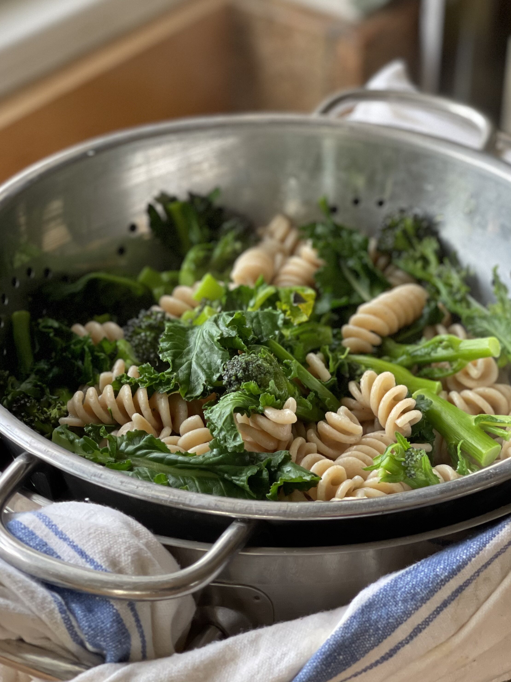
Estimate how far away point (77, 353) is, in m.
0.56
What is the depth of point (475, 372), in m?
0.55
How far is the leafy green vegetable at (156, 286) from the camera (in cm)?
62.9
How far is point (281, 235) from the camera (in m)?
0.66
